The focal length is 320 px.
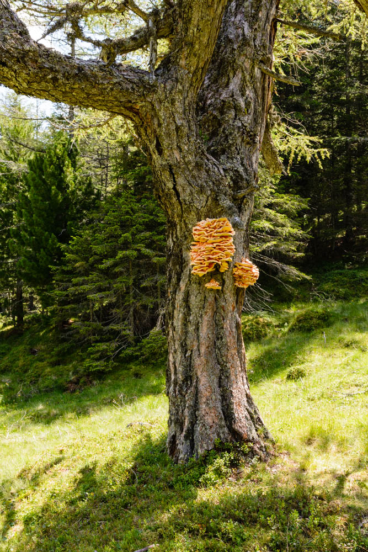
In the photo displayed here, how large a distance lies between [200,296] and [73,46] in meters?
3.34

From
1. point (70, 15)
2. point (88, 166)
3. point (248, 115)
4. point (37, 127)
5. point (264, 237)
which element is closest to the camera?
point (70, 15)

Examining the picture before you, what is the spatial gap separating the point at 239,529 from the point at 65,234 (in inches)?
505

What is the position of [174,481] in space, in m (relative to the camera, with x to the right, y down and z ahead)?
(-0.10, 2.05, 3.22)

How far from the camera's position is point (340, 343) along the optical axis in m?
7.50

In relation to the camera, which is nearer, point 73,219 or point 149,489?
point 149,489

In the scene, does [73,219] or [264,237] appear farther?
[73,219]

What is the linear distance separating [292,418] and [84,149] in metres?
20.1

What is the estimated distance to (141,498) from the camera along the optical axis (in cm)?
324

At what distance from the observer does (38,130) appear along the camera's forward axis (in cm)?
1728

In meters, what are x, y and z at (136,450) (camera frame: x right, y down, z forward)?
(-0.61, 2.25, 4.16)

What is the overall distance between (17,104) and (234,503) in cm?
1866

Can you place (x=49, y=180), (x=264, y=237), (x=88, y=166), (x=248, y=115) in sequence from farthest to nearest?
(x=88, y=166) → (x=49, y=180) → (x=264, y=237) → (x=248, y=115)

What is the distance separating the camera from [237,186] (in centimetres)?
360

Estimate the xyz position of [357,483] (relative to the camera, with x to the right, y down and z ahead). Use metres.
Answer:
(1.56, 1.86, 2.90)

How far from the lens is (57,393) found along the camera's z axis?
30.6ft

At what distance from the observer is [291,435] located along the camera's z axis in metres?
3.82

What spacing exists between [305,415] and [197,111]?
4108 millimetres

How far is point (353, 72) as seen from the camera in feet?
56.9

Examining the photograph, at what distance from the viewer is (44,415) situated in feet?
24.1

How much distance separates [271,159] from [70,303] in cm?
941

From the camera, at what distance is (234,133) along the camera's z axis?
3676mm

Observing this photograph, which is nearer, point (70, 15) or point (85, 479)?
point (70, 15)
